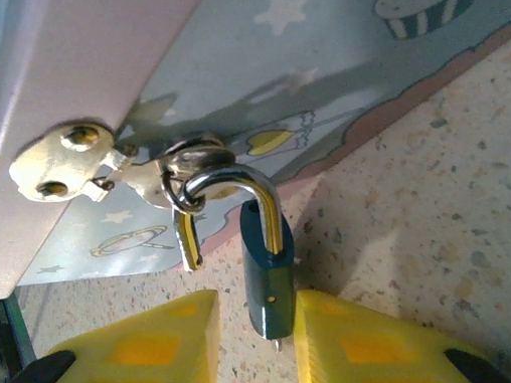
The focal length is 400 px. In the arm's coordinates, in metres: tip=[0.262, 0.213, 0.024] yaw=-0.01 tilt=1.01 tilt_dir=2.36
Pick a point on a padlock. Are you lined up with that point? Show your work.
Padlock: pixel (265, 284)
Where the gripper would land if lowered vertically: (262, 308)
Gap right in the image ≈ 0.005 m
Gap up in the image ≈ 0.006 m
Image right, in the arm's axes = (cos(yaw), sin(yaw)) = (cos(-0.01), sin(-0.01)) = (1.000, -0.010)
Image up, in the arm's axes = (-sin(yaw), cos(yaw)) = (0.010, 1.000)
Move = gap right × image right + gap up × image up = 0.005 × (1.000, -0.010) + 0.006 × (0.010, 1.000) = (0.005, 0.006) m
New position = tip + move = (0.262, 0.213) + (0.005, 0.006) = (0.267, 0.219) m
Length of the move = √(0.005² + 0.006²) = 0.008 m
Lined up (within 0.02 m)? 0.008 < 0.02, so yes
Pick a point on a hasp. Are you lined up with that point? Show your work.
Hasp: pixel (69, 160)
Where the gripper would land if lowered vertically: (262, 308)
Gap right in the image ≈ 0.010 m (measured in the arm's xy plane; from this camera angle, the point appears left of the landing spot)
Gap up in the image ≈ 0.029 m
Image right, in the arm's axes = (cos(yaw), sin(yaw)) = (cos(-0.01), sin(-0.01)) = (1.000, -0.010)
Image up, in the arm's axes = (-sin(yaw), cos(yaw)) = (0.010, 1.000)
Move = gap right × image right + gap up × image up = 0.010 × (1.000, -0.010) + 0.029 × (0.010, 1.000) = (0.010, 0.029) m
New position = tip + move = (0.262, 0.213) + (0.010, 0.029) = (0.272, 0.242) m
Length of the move = √(0.010² + 0.029²) = 0.031 m
Lined up (within 0.02 m)? 0.031 ≥ 0.02, so no
